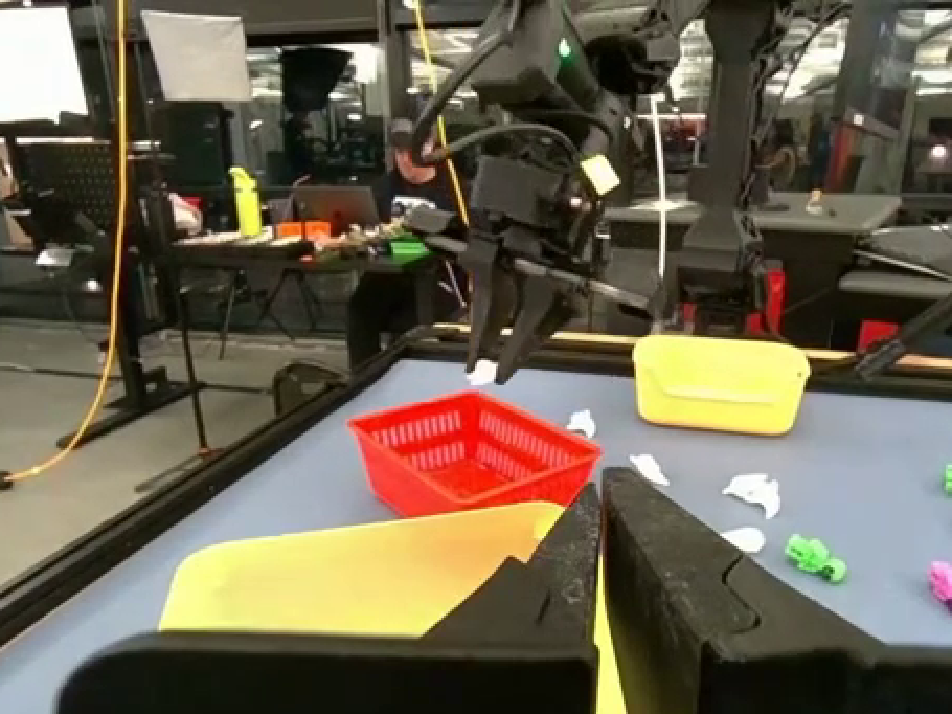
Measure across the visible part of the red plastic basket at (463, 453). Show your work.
True span ≈ 15.2 cm
Edges: (365, 460), (589, 441)
Apparent span = √((589 - 365)² + (460 - 441)²) = 225 px
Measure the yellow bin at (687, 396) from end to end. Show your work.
True span ≈ 14.2 cm
Edges: (637, 378), (802, 391)
Apparent span = √((802 - 637)² + (391 - 378)²) = 166 px
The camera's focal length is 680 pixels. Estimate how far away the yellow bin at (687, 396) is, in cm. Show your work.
Depth = focal length · true span / apparent span = 680 · 14.2 / 166 = 58.2 cm
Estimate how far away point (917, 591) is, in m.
0.39
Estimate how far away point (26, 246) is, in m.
2.40
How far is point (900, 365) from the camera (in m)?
0.74
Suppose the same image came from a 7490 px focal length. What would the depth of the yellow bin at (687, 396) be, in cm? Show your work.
Depth = focal length · true span / apparent span = 7490 · 14.2 / 166 = 640.7 cm
